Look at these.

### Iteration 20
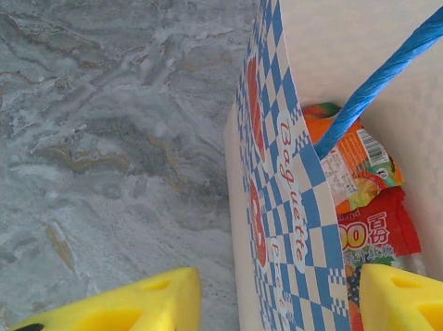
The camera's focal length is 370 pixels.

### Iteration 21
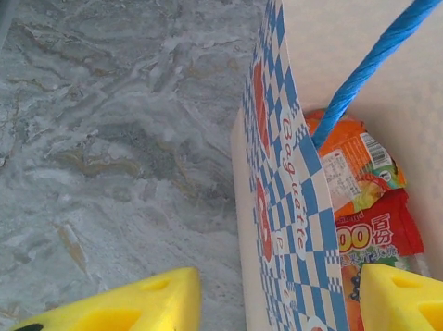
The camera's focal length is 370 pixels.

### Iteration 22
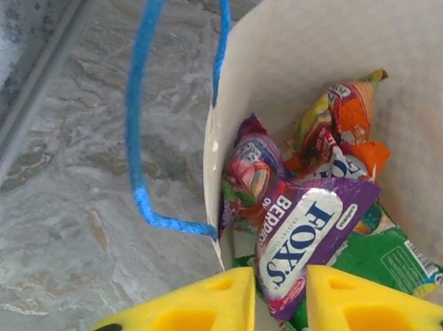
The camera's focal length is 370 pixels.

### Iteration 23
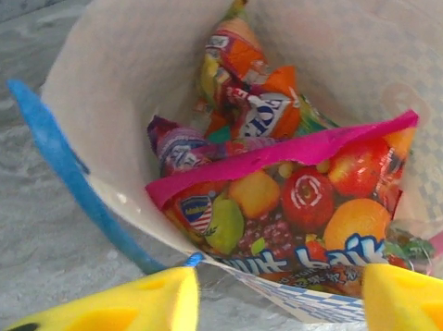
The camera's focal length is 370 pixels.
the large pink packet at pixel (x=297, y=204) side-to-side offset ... 1.3 centimetres right
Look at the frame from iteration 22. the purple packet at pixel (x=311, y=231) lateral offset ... 2.5 centimetres right
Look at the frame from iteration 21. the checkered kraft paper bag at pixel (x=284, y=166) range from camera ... 15.4 centimetres
